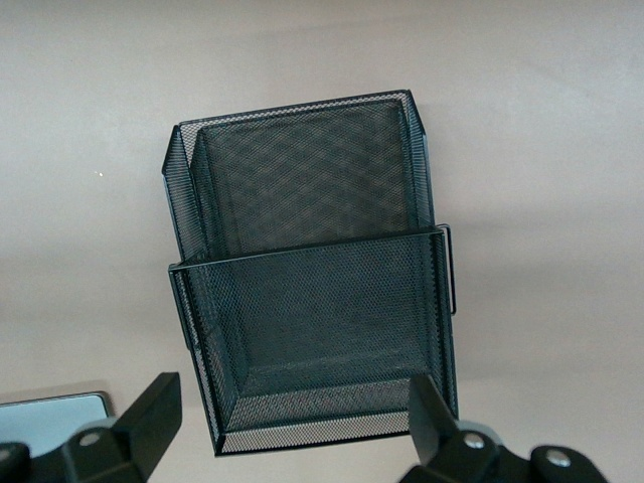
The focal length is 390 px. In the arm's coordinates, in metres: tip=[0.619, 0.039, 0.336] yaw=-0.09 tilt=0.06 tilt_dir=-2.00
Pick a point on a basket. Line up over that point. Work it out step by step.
Basket: pixel (313, 302)
Spot straight below the gripper: (318, 243)
Offset right in the image ≈ -0.008 m
Offset up in the image ≈ -0.076 m
Image right, in the arm's axes = (cos(yaw), sin(yaw)) = (cos(-0.09), sin(-0.09)) = (0.996, -0.090)
Image up, in the arm's axes = (-sin(yaw), cos(yaw)) = (0.090, 0.996)
Move = offset right * image right + offset up * image up = -0.008 * (0.996, -0.090) + (-0.076) * (0.090, 0.996) = (-0.015, -0.075) m
Goal = tip + move = (0.619, 0.039) + (-0.015, -0.075) = (0.604, -0.036) m
Length of the move = sqrt((-0.015)^2 + (-0.075)^2) = 0.076 m
Already lined up (within 0.02 m)? 0.076 >= 0.02, so no
